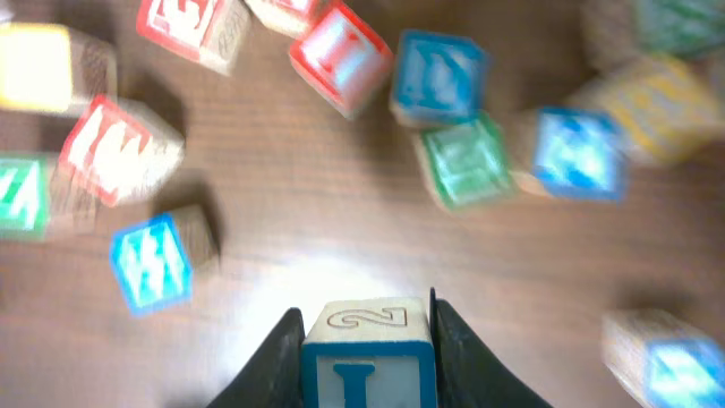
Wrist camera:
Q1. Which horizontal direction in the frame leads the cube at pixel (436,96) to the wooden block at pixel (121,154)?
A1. left

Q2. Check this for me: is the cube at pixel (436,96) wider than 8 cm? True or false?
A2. false

